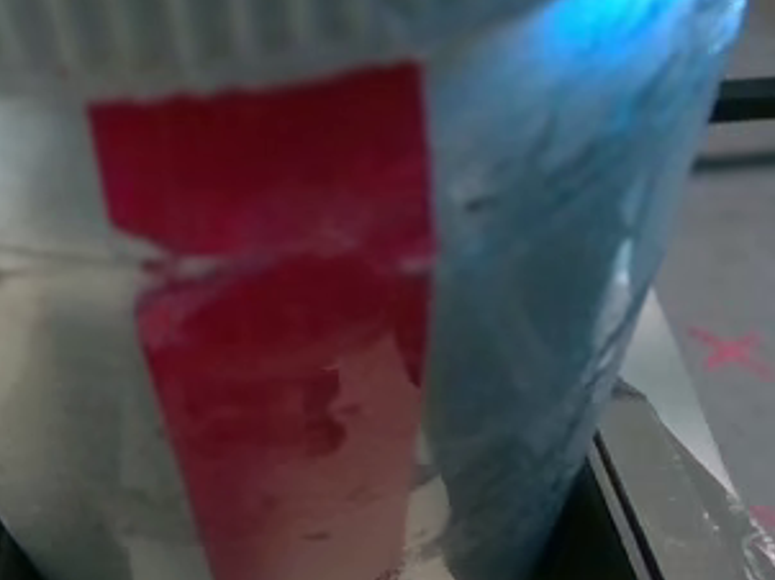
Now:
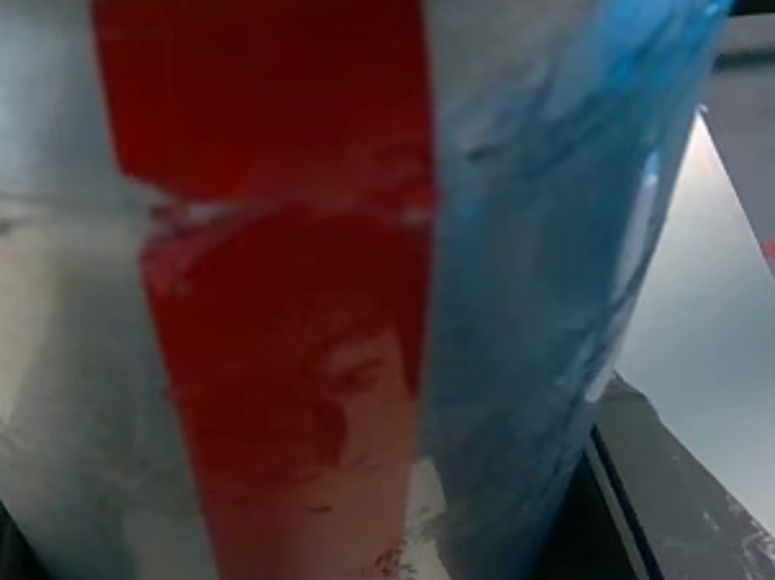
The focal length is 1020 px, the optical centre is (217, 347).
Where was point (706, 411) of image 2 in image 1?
hidden
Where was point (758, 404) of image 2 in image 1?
hidden
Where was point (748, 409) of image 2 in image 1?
hidden
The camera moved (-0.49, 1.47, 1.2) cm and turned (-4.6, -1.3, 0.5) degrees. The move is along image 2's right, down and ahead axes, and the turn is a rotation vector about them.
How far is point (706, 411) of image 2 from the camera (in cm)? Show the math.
Match in image 1: hidden, so can't triangulate
Depth ≈ 23.6 cm
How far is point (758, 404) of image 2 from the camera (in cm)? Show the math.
Match in image 1: hidden, so can't triangulate
Depth ≈ 23.6 cm
